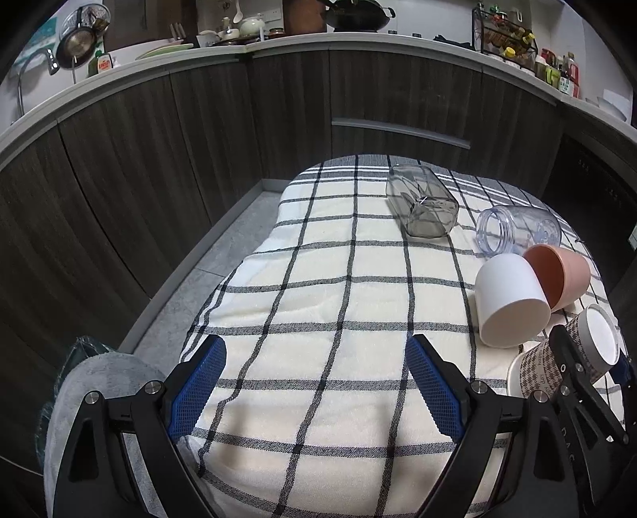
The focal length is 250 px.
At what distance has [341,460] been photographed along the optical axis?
123 millimetres

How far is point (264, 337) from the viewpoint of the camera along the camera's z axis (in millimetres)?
189

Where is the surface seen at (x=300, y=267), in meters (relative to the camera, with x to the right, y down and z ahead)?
(-0.015, -0.003, 0.241)

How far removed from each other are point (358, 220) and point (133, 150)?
2.161 feet

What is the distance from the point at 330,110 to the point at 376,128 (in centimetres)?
20.4

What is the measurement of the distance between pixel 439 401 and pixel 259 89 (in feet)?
3.915

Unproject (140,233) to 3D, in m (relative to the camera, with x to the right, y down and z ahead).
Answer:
(-0.536, -0.114, 0.602)

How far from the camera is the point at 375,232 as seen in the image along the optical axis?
27.5cm

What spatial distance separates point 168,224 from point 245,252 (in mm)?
343

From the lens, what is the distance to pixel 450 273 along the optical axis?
230mm

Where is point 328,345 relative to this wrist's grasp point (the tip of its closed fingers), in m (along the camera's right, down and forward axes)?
(0.010, 0.023, 0.053)

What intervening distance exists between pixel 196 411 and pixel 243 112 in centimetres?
114.0

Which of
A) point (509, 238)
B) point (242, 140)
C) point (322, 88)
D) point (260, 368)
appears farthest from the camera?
point (242, 140)

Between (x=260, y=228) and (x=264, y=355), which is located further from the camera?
(x=260, y=228)

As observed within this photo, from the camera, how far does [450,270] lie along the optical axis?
23.3cm

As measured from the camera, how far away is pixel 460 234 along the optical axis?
0.895 feet

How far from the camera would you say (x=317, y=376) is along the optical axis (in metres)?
0.166

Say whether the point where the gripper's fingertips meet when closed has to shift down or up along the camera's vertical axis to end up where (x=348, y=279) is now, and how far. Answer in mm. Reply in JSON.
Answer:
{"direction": "up", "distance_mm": 27}

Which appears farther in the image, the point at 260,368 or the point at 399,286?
the point at 399,286

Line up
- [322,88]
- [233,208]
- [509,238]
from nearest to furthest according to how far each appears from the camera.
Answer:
[509,238] → [322,88] → [233,208]

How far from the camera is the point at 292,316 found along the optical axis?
0.202 meters

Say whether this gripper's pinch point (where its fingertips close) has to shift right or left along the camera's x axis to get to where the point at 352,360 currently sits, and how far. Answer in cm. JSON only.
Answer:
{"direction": "right", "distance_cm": 2.7}

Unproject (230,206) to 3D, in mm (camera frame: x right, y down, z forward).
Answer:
(-385, -292, 1033)

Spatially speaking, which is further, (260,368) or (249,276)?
(249,276)

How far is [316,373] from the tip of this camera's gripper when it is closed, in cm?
5.5

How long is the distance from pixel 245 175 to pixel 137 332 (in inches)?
32.32

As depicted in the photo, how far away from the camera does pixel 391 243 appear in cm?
26.2
